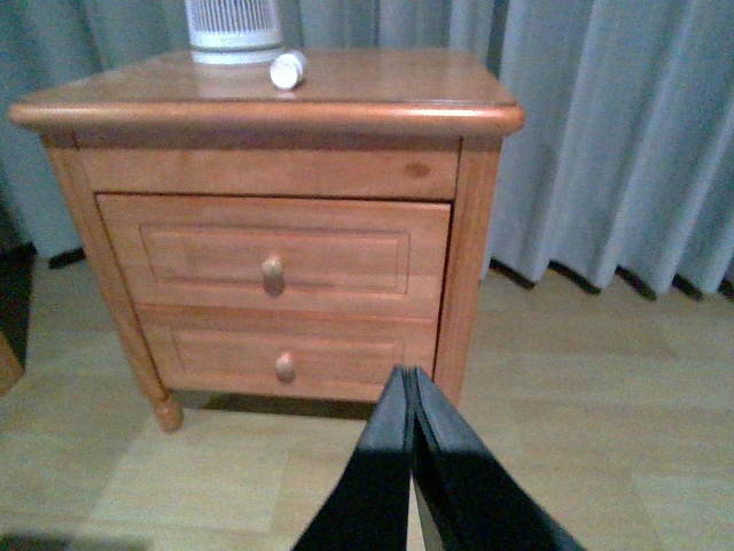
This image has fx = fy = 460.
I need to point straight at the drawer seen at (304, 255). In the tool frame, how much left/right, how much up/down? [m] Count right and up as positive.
[-0.080, -0.163]
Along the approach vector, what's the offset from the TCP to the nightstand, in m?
0.384
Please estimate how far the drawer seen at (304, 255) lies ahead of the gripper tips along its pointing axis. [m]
0.383
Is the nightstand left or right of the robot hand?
left
